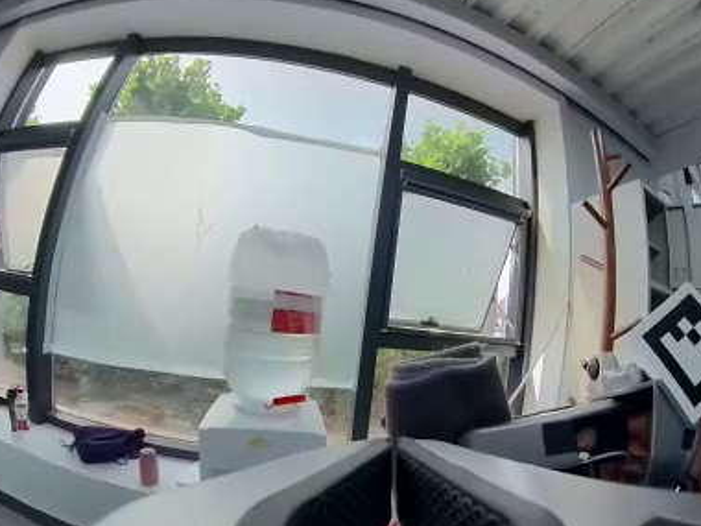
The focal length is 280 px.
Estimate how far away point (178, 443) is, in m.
1.03
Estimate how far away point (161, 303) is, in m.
1.08
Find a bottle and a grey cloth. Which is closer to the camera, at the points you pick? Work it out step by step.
Bottle: pixel (277, 268), depth ≈ 64.5 cm
Grey cloth: pixel (445, 394), depth ≈ 17.4 cm
Depths: 17.4 < 64.5
Answer: grey cloth
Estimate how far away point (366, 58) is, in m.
1.31
